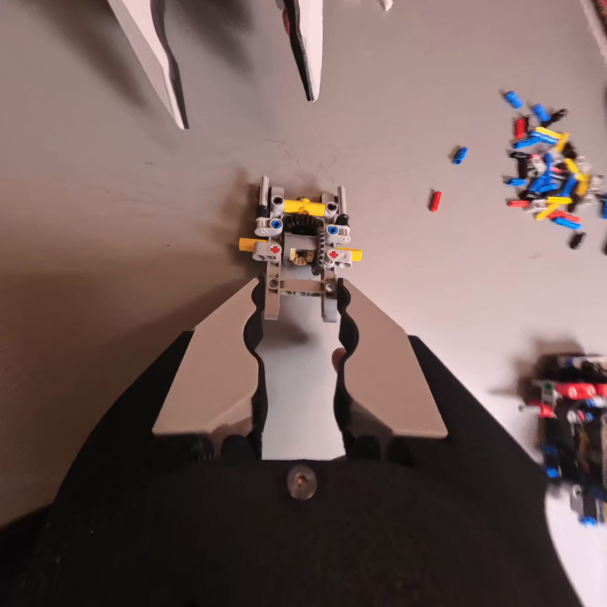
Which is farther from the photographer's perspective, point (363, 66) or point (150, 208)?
point (363, 66)

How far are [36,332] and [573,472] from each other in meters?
0.356

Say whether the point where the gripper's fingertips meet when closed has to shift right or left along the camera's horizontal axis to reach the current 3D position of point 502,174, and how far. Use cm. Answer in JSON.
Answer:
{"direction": "right", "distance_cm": 16.1}

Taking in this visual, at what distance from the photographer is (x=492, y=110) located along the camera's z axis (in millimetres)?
209

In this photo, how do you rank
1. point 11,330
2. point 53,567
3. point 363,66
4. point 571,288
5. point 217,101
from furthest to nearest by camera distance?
point 571,288
point 363,66
point 217,101
point 11,330
point 53,567

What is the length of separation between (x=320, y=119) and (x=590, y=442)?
295 millimetres

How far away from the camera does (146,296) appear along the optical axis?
5.91 inches

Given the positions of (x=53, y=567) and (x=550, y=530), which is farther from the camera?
(x=550, y=530)

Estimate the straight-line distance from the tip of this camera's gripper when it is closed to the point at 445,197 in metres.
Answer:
0.135

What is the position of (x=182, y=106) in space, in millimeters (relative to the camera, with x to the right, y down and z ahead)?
(-62, -101, 131)

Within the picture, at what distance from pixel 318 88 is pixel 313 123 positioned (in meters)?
0.041

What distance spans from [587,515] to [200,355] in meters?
0.276

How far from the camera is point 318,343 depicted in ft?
0.551

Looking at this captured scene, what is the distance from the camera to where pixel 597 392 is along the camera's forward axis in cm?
17.6

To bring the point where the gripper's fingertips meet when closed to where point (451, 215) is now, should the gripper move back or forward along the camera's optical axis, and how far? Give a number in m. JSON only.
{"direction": "forward", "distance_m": 0.042}

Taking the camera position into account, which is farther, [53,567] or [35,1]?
[35,1]

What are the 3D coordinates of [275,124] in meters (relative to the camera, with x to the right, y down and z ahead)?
(-0.019, -0.122, 0.173)

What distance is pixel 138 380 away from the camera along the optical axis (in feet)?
0.246

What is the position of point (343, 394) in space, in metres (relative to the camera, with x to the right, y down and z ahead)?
(0.012, 0.027, 0.075)

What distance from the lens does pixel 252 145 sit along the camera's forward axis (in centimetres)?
16.9

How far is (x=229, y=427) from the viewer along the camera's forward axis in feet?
0.215

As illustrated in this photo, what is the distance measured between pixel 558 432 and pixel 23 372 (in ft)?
1.136

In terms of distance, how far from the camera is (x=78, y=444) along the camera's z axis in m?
0.139

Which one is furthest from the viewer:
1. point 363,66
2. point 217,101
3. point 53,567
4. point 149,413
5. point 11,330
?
point 363,66

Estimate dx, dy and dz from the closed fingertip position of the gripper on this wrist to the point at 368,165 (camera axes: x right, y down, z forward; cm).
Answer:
(4.7, -8.6, 3.2)

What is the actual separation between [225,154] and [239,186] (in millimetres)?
22

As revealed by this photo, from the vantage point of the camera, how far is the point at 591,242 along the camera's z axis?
0.720 feet
